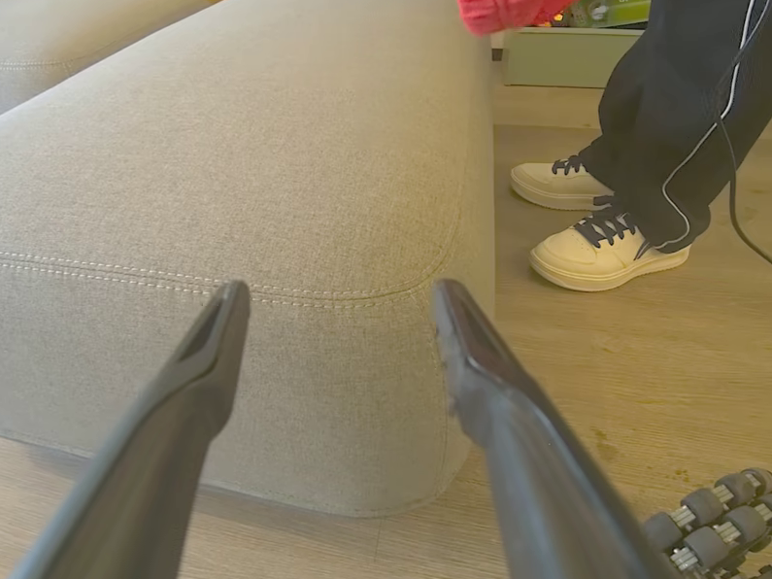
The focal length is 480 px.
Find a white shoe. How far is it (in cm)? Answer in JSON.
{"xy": [558, 187], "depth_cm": 98.0}
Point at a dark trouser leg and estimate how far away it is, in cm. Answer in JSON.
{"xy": [666, 175], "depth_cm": 66.5}
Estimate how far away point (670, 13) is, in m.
0.57
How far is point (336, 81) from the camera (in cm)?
48.4
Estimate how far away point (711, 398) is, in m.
0.61
